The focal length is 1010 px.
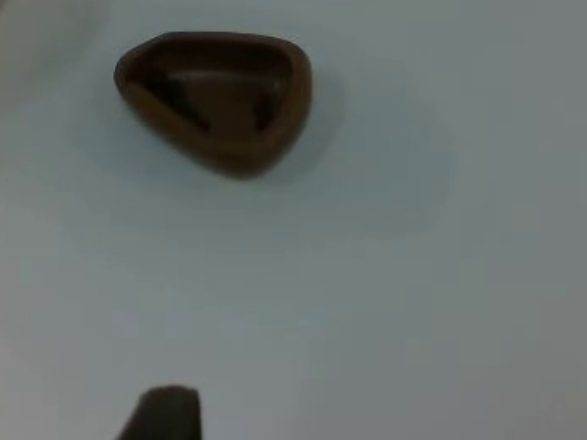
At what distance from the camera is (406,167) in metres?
0.468

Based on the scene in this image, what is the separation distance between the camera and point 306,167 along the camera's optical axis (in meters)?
0.469

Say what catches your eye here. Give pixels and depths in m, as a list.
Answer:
- cup (217, 97): 0.487 m

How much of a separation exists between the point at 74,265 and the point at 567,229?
215mm

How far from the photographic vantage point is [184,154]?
1.552ft

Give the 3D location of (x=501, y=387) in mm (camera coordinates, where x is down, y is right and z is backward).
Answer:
(66, 81, -408)

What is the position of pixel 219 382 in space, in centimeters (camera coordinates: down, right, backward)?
(6.5, -3.0, -41.0)

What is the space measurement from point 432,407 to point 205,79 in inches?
7.57

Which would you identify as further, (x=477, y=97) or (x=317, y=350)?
(x=477, y=97)

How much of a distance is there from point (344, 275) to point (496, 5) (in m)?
0.180

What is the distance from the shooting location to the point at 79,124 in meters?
0.483

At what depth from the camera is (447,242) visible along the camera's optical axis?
17.55 inches

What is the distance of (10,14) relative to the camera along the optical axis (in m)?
0.524

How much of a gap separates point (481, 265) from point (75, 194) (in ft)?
0.601

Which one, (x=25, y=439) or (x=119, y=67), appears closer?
(x=25, y=439)

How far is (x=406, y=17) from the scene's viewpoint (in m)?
0.521

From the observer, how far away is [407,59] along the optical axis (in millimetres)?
505

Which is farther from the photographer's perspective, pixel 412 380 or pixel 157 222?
pixel 157 222
